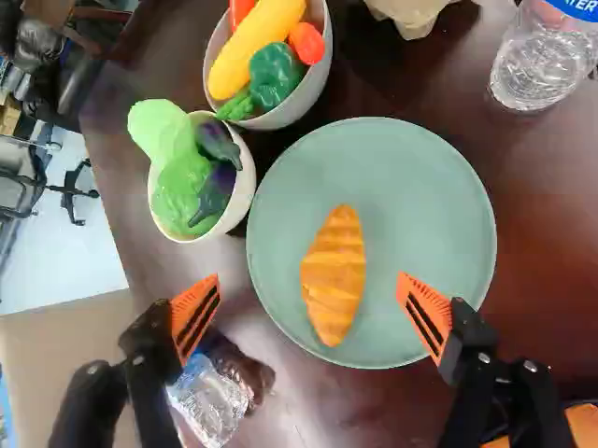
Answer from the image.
Q: In the camera image, the croissant is present on which side of the bottle seen at (547, 55): left or right?
Options: right | left
A: left
Q: If the green plate seen at (420, 201) were pushed directly toward the centre of the photo, which way would it move in the image, right or left?
Options: right | left
A: left
Q: Which of the bottle seen at (547, 55) or the croissant would a right-to-left scan of the image pass over first?
Options: the bottle | the croissant
A: the bottle
Q: Is the green plate seen at (420, 201) neither left of the centre nor in the exact middle of the photo?
Options: no | yes
A: yes
